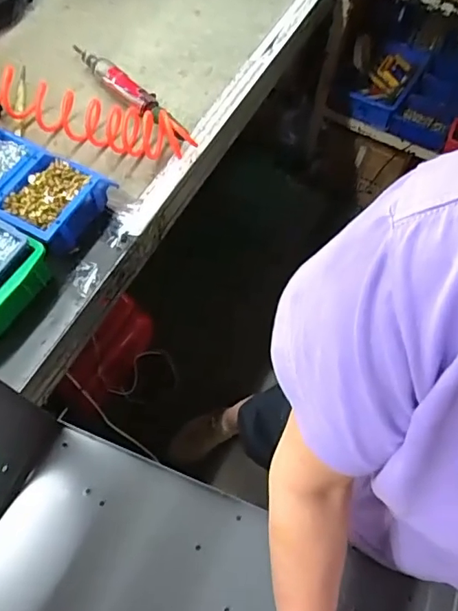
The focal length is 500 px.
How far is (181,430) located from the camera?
1.392 meters

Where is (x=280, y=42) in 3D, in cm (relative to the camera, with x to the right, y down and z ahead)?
(10.0, -51.1, 96.0)

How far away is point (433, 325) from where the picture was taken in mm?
210

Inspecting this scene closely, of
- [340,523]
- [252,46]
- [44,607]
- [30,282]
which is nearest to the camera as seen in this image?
[340,523]

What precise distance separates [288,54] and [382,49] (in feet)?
1.892

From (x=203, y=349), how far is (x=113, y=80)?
1189 mm

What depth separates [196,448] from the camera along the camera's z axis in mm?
1376

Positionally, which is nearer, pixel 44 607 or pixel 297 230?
pixel 44 607

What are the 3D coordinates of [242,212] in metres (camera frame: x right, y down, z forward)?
(0.051, -0.338, 1.820)

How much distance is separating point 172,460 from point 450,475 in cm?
116.6

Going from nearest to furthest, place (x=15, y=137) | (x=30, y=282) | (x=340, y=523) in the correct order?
(x=340, y=523) < (x=30, y=282) < (x=15, y=137)

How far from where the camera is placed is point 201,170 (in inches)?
33.89

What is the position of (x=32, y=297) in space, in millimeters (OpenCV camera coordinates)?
(-276, -12, 715)

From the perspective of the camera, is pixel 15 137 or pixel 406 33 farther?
pixel 406 33

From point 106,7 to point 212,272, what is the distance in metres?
1.042

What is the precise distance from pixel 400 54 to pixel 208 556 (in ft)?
4.547

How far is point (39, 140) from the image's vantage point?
84.9 cm

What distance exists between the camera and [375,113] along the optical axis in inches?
51.41

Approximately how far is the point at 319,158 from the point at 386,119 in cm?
44.2

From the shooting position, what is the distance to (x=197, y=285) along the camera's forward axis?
6.187 feet

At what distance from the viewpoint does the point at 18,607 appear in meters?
0.548

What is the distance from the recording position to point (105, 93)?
86.3cm

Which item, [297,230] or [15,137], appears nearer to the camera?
[15,137]
